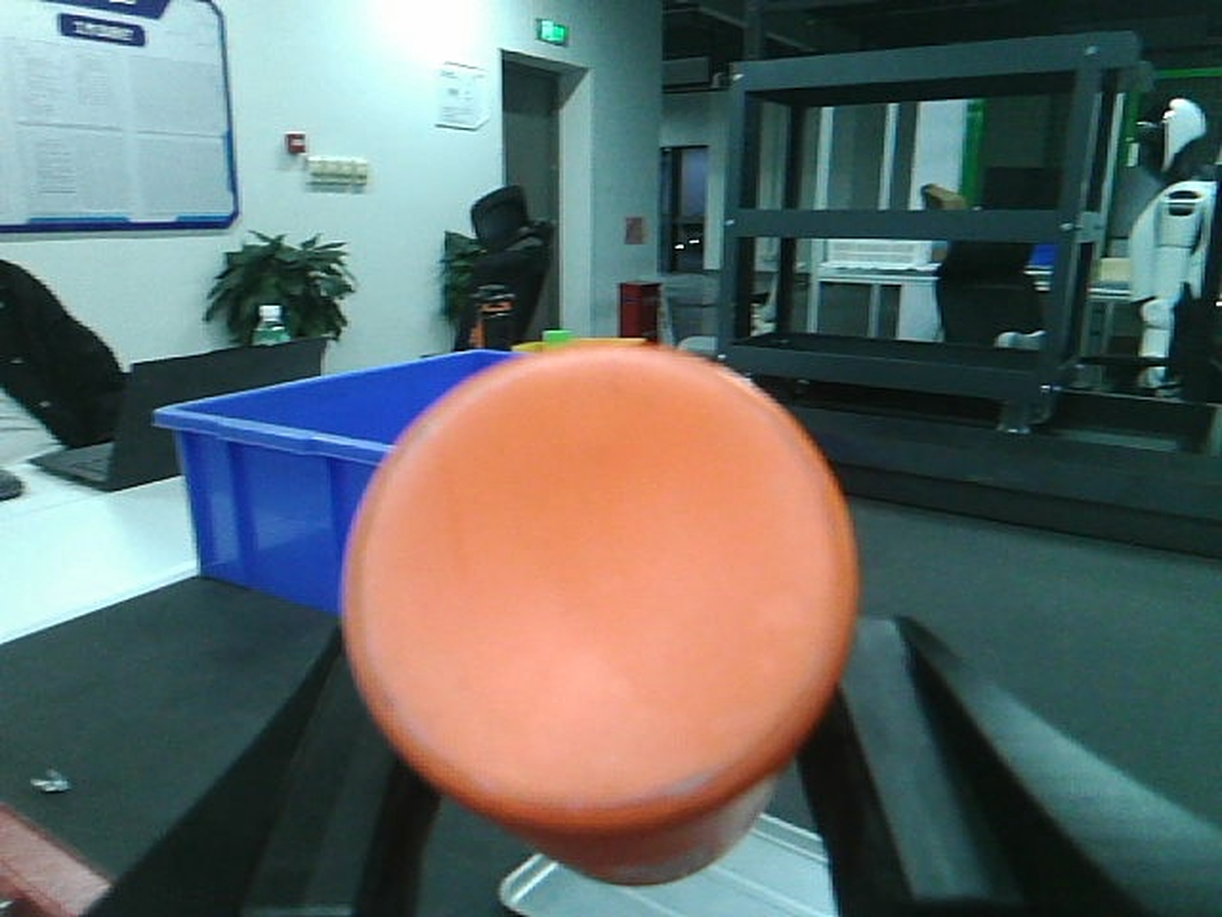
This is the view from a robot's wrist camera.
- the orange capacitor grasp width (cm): 4.8
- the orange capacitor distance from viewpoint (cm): 8.7
